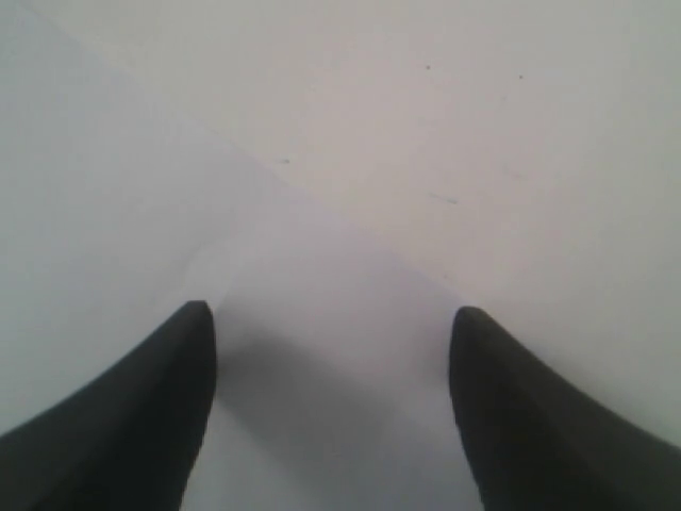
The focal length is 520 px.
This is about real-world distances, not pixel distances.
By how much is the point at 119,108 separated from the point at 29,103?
0.021 meters

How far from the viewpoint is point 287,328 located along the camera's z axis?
122 mm

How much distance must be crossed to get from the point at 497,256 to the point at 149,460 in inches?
3.36

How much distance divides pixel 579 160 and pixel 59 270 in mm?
127

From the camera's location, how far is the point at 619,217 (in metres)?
0.127

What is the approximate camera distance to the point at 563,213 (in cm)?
12.7

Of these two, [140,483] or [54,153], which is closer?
[140,483]

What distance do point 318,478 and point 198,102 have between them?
93 millimetres

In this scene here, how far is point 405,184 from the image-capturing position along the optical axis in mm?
127

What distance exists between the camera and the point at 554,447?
0.071m

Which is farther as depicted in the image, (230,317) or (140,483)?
(230,317)

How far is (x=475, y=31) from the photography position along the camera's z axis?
13.2cm

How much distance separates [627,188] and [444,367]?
2.44 inches

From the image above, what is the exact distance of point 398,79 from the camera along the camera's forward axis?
13.0 centimetres

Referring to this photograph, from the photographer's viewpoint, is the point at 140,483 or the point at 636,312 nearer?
the point at 140,483

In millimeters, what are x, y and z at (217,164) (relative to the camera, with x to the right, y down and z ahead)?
(-29, -17, 127)

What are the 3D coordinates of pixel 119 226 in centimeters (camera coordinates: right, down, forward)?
(-5.2, -0.2, 12.5)

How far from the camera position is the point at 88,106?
128 mm

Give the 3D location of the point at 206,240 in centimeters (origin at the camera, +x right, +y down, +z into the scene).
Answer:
(-3.1, 0.1, 12.5)

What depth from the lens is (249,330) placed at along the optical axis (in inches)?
4.81

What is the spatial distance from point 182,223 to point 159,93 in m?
0.033
